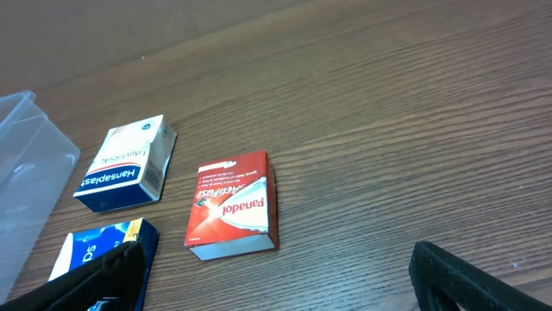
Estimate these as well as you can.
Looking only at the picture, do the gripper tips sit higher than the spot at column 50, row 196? no
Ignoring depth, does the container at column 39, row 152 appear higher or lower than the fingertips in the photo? higher
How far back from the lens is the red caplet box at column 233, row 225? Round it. 22 cm
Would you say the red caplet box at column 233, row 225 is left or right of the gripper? left
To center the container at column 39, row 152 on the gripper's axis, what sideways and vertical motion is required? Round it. left by 28 cm, down by 6 cm
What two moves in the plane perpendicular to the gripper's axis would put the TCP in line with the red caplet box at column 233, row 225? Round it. left by 3 cm, down by 7 cm
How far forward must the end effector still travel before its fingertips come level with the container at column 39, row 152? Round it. 23 cm
